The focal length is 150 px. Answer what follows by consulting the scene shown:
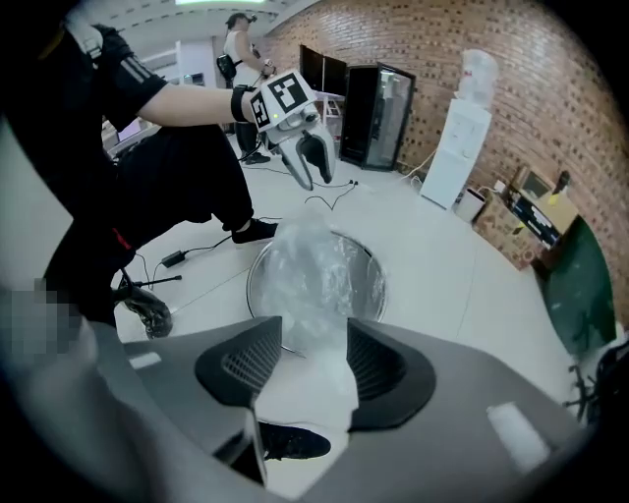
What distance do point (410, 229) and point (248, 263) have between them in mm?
906

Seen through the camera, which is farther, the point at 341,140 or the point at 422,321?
the point at 341,140

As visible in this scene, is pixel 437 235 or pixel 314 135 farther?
pixel 437 235

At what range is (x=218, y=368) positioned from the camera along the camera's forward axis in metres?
0.049

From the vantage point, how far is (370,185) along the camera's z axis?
1169 mm

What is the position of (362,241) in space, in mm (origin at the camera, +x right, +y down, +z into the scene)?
(235, -26, 726)

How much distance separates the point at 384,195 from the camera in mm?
1067

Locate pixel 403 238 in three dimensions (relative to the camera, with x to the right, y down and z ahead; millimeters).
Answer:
(486, -45, 747)

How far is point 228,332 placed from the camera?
0.071 metres

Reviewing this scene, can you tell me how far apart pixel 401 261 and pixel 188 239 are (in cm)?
115.7

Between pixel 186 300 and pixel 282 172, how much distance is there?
1.254 meters

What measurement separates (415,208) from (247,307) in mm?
1213

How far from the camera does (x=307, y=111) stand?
0.182m

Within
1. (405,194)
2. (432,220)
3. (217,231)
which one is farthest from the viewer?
(405,194)

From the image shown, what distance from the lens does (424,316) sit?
0.465 meters

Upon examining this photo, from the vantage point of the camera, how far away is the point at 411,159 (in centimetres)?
130.6

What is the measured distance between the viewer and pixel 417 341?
62 mm

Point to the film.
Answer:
(315,264)
